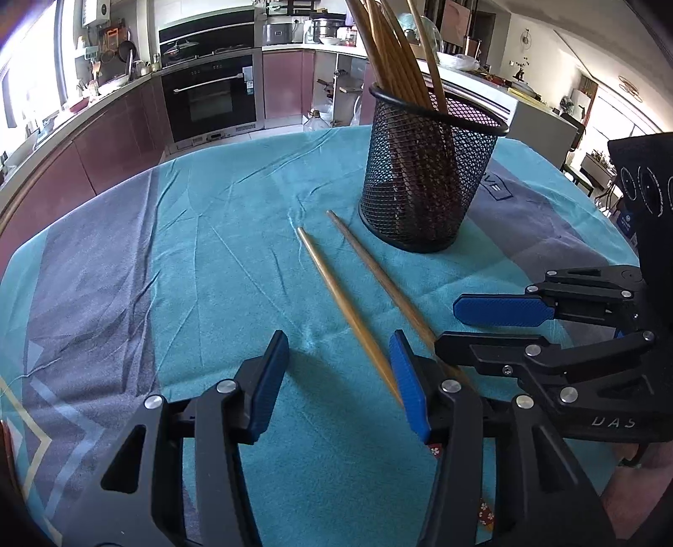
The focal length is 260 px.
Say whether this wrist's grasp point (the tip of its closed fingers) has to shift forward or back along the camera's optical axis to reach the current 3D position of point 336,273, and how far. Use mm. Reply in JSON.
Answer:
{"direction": "forward", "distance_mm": 23}

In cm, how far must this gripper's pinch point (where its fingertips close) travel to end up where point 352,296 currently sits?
2.6

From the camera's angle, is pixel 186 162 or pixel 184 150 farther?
pixel 184 150

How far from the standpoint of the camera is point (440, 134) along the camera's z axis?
4.30 inches

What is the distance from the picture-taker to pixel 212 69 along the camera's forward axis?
140.8 centimetres

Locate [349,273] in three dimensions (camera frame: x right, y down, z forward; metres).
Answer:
(0.006, 0.001, 0.154)

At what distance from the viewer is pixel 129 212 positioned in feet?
0.57

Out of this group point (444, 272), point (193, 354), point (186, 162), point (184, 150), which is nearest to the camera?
point (193, 354)

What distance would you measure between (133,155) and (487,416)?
1745mm

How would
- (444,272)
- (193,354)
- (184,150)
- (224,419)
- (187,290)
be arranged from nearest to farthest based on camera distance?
1. (224,419)
2. (193,354)
3. (187,290)
4. (444,272)
5. (184,150)

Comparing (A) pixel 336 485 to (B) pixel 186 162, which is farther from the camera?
(B) pixel 186 162

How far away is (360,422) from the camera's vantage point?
4.03 inches

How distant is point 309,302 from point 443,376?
8.1 cm

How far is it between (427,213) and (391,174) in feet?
0.11

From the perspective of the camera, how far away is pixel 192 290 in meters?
0.14

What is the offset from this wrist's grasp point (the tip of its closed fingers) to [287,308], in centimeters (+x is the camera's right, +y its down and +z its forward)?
(-2.8, -1.5, 0.6)

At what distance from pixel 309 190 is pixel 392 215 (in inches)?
3.10

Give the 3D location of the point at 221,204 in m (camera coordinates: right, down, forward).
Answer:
(-0.093, -0.053, 0.185)

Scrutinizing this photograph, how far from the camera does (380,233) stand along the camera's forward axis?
17.3 centimetres

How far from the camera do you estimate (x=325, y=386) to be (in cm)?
11.2

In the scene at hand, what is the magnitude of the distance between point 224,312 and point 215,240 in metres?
0.06

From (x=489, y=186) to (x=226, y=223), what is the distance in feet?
0.86

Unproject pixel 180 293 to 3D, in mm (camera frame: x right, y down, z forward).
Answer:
(-95, 13, 134)

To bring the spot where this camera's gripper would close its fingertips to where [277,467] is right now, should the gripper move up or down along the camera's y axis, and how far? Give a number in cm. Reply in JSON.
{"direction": "down", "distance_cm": 5.0}

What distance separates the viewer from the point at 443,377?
0.266 feet

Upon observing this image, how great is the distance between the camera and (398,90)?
0.439ft
